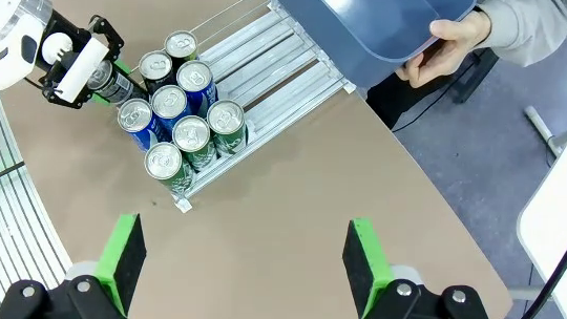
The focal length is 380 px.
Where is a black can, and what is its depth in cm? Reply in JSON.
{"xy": [110, 82], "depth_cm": 52.3}
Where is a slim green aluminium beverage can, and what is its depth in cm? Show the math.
Location: (225, 113)
Edge pixels: (213, 132), (245, 120)
Size in the image = sqrt((245 - 213)**2 + (132 - 120)**2) = 34 px
Actual size ~ 4.6 cm
Depth = focal length * actual size / size in the image = 380 * 4.6 / 34 = 51.4 cm
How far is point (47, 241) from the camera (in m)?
0.73
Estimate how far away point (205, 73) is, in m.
0.54
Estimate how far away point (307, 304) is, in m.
0.55
